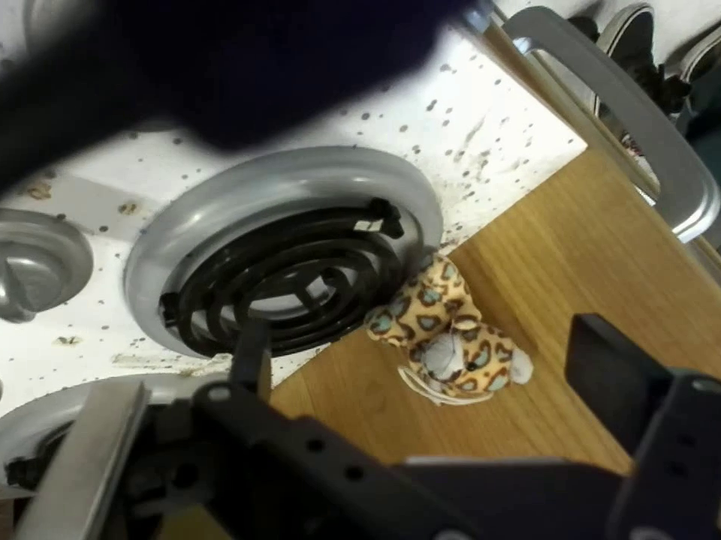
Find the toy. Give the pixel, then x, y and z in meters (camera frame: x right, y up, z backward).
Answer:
(447, 338), at (0.034, -0.027, -0.217)

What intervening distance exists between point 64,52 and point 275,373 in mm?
217

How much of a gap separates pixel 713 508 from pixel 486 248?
177mm

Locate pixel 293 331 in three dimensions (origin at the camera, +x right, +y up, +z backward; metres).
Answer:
(-0.029, -0.027, -0.238)

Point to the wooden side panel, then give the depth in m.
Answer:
(568, 226), 0.227 m

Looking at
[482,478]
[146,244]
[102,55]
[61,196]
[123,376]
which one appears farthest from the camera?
[123,376]

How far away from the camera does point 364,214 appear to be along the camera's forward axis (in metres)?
0.192

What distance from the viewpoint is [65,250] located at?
16.3 centimetres

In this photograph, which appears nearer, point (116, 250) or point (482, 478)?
point (482, 478)

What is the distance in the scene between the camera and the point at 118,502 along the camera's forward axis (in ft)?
0.271

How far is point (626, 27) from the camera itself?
0.967 metres

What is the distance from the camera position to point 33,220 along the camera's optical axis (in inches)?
5.90

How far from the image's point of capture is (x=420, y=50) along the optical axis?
153 mm

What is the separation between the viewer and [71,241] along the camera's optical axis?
0.528 ft

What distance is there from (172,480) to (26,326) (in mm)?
116

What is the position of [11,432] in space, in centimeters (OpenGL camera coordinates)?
(-15.7, -7.3, -23.9)

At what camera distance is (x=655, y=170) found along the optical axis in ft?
0.811

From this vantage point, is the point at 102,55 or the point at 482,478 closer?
the point at 482,478

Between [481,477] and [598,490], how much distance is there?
0.71 inches
